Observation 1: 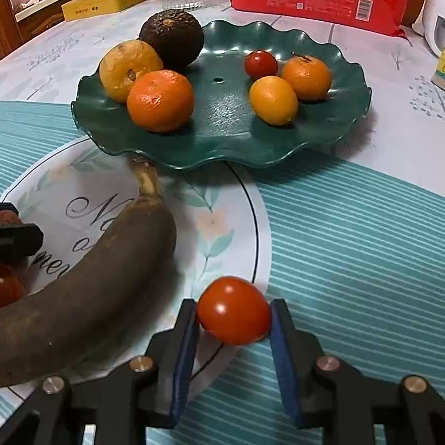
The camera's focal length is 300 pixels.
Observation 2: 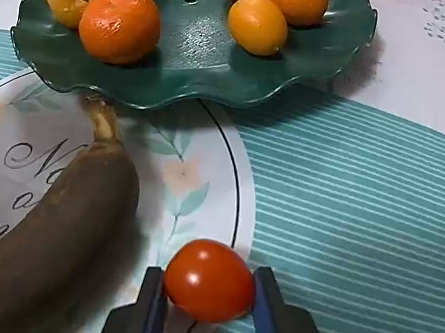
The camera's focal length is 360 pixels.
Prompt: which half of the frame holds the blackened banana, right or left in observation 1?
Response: left

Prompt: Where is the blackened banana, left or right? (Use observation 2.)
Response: left

